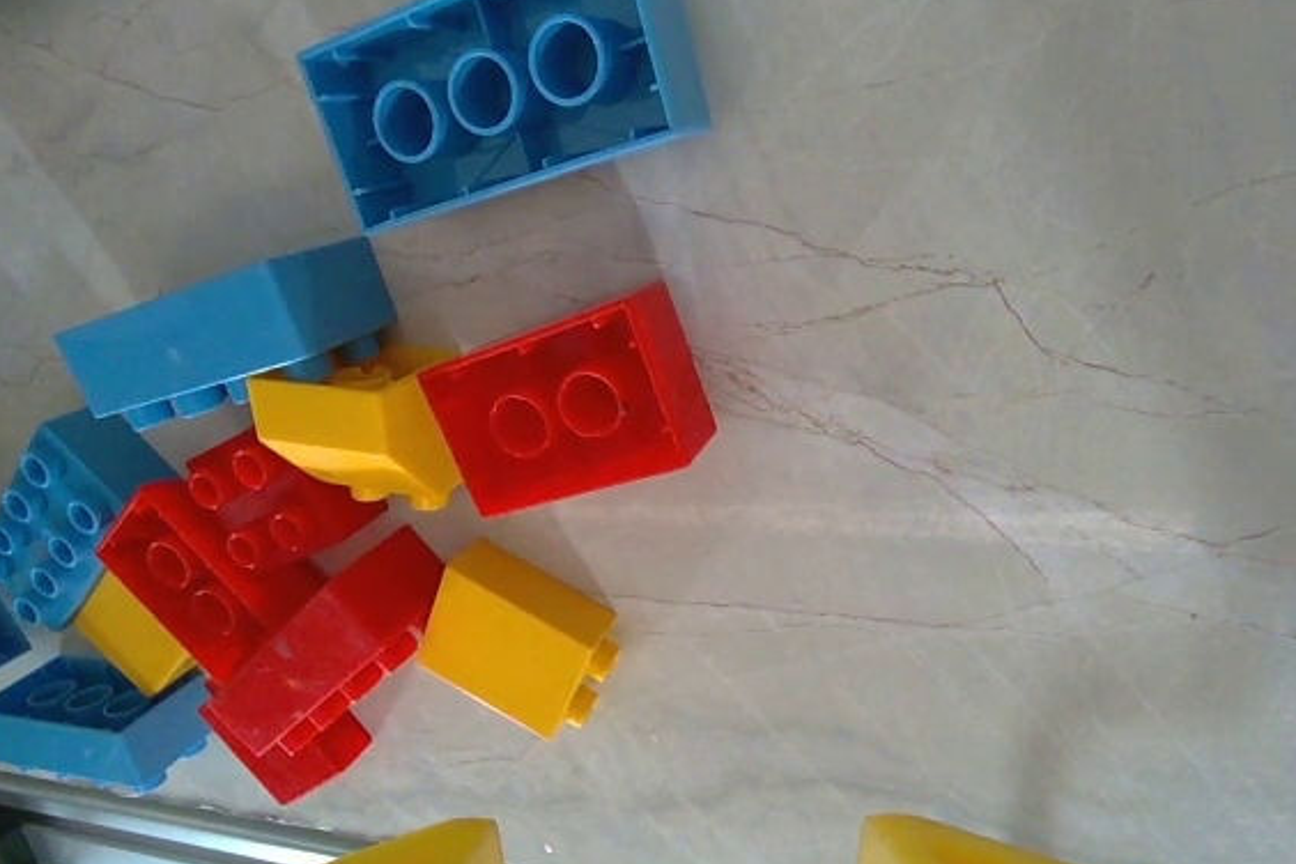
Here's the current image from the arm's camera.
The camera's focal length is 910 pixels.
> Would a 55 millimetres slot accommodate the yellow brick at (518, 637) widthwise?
Yes
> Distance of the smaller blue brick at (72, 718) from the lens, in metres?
About 0.261 metres.
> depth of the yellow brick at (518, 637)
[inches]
It's 8.0 inches away.
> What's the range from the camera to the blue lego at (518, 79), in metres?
Roughly 0.144 metres.
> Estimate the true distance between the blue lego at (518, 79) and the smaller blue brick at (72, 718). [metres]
Estimated: 0.229 metres.
